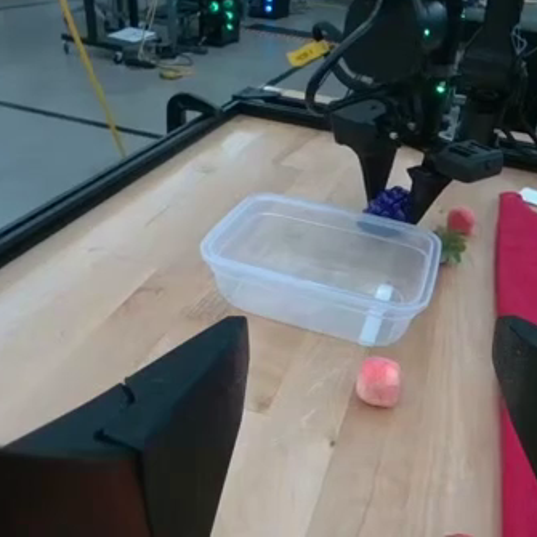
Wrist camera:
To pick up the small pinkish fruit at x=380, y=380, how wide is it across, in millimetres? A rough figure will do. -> 27 millimetres
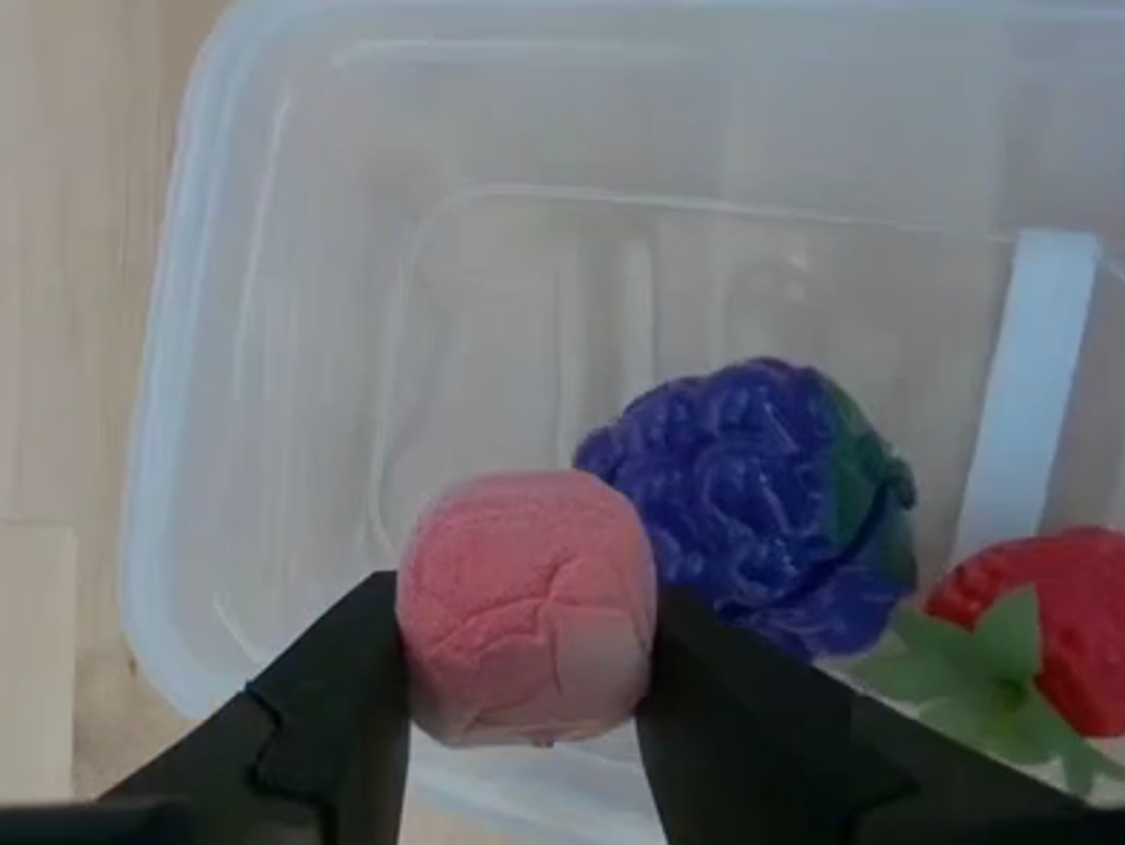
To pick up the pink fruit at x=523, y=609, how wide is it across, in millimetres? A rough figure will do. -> 25 millimetres
